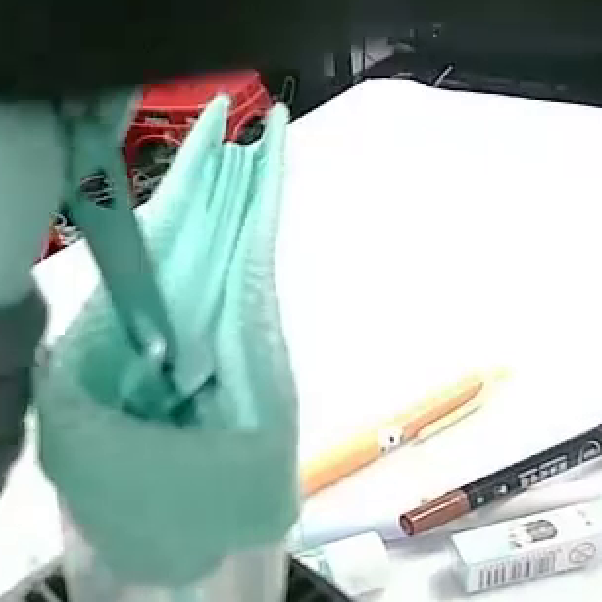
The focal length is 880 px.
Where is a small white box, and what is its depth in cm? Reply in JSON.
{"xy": [530, 546], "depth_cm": 30.2}
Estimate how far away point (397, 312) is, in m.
0.439
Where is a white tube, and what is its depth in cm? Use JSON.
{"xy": [344, 567], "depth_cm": 31.1}
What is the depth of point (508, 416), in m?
0.366
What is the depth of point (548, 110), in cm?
59.4
